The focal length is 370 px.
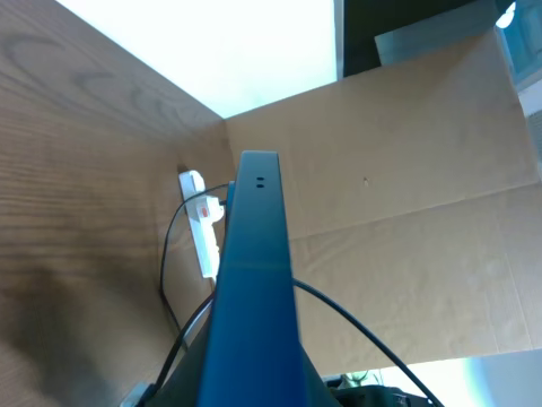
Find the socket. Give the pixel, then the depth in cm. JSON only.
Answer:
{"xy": [201, 221], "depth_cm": 67.8}

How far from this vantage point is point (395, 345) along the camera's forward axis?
102.4 cm

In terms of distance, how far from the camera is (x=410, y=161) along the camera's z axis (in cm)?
100.3

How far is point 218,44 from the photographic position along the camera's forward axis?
2.245ft

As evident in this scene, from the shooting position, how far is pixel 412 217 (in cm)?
100.7

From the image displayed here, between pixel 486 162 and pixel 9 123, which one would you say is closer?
pixel 9 123

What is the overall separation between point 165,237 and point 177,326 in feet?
0.46

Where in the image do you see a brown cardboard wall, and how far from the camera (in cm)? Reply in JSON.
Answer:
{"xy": [429, 170], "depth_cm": 99.3}

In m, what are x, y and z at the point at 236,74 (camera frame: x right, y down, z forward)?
(-0.080, -0.294, 0.833)

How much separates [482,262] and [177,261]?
79.2 centimetres

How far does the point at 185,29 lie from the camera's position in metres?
0.60

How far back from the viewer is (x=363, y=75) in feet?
3.35

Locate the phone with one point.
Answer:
(254, 271)

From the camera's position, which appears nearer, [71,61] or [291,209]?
[71,61]

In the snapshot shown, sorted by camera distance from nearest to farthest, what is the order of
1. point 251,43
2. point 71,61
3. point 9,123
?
point 9,123 < point 71,61 < point 251,43

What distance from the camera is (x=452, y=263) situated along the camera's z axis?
38.90 inches

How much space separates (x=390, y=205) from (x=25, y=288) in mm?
892

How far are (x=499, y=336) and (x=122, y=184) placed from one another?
0.99 metres

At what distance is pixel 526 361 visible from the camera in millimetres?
3283

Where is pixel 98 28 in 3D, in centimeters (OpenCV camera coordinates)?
(-26.0, -26.3, 53.6)
